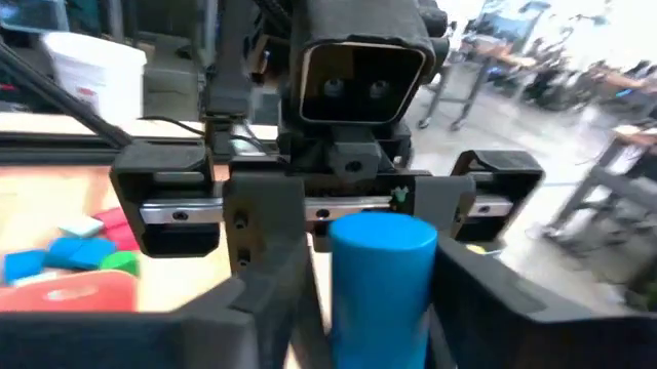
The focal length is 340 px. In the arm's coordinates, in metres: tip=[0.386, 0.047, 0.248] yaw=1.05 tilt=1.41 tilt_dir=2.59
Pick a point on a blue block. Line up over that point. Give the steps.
Blue block: pixel (97, 249)
Going straight down, the gripper lands at: (364, 242)
Error right in the picture ≈ -0.239 m
Error up in the picture ≈ 0.196 m (as if seen from straight overhead; perspective puts the point's pixel below the landing spot)
Picture right, in the arm's axes = (cos(yaw), sin(yaw)) = (cos(1.05), sin(1.05)) = (0.498, 0.867)
Picture up, in the arm's axes = (-sin(yaw), cos(yaw)) = (-0.867, 0.498)
Move = error right * picture right + error up * picture up = -0.239 * (0.498, 0.867) + 0.196 * (-0.867, 0.498) = (-0.289, -0.110) m
Goal = tip + move = (0.386, 0.047) + (-0.289, -0.110) = (0.097, -0.063) m
Length of the move = sqrt((-0.289)^2 + (-0.110)^2) = 0.309 m
Lined up to begin with (within 0.02 m)? 0.309 >= 0.02, so no
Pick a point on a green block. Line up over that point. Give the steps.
Green block: pixel (121, 260)
Going straight down, the gripper lands at: (364, 242)
Error right in the picture ≈ -0.204 m
Error up in the picture ≈ 0.181 m (as if seen from straight overhead; perspective puts the point's pixel below the landing spot)
Picture right, in the arm's axes = (cos(yaw), sin(yaw)) = (cos(1.05), sin(1.05)) = (0.498, 0.867)
Picture up, in the arm's axes = (-sin(yaw), cos(yaw)) = (-0.867, 0.498)
Move = error right * picture right + error up * picture up = -0.204 * (0.498, 0.867) + 0.181 * (-0.867, 0.498) = (-0.259, -0.087) m
Goal = tip + move = (0.386, 0.047) + (-0.259, -0.087) = (0.127, -0.040) m
Length of the move = sqrt((-0.259)^2 + (-0.087)^2) = 0.273 m
Lined up to begin with (within 0.02 m)? 0.273 >= 0.02, so no
